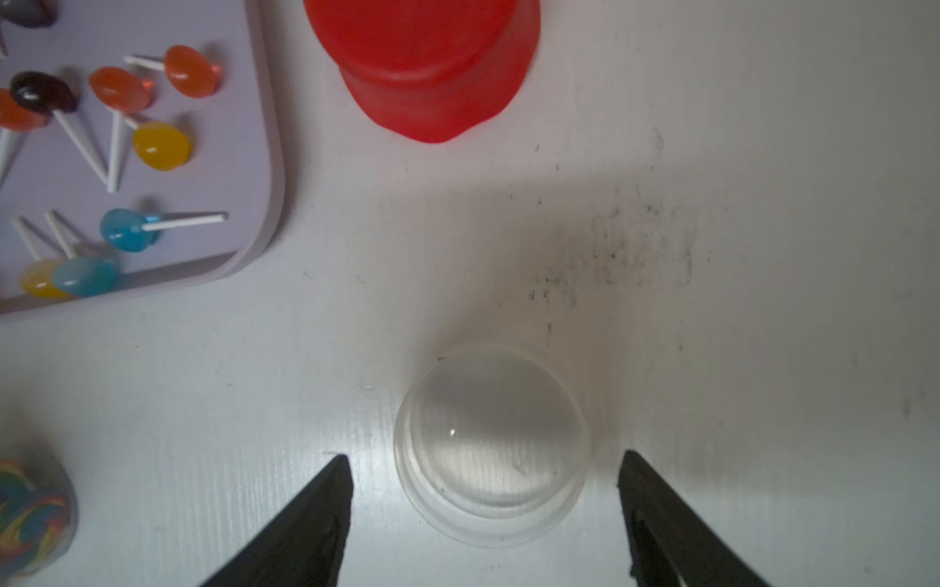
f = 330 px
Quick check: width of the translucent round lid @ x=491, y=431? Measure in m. 0.070m
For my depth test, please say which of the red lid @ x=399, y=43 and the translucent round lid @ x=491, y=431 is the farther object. the translucent round lid
